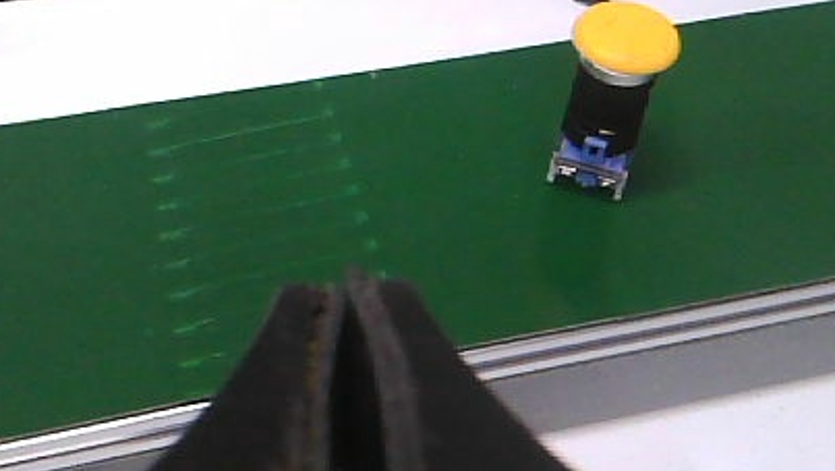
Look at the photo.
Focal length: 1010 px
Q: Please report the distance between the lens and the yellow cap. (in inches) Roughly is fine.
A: ~14 inches.
